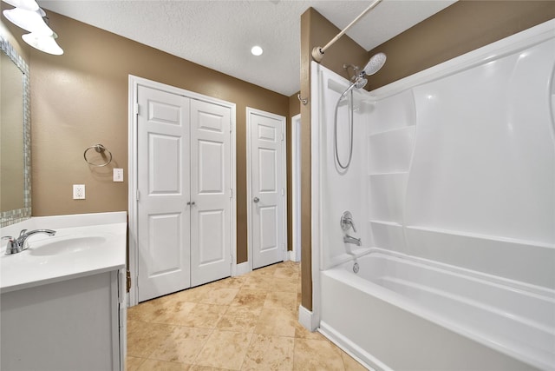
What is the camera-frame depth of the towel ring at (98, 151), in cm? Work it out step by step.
Edges: (83, 155), (112, 155)
Actual span parallel to the image plane ≈ 24.3 cm
Span in the image = 112 - 83 = 29 px
Focal length ≈ 190 px
Distance = focal length * actual span / span in the image = 190 * 24.3 / 29 = 159.2 cm
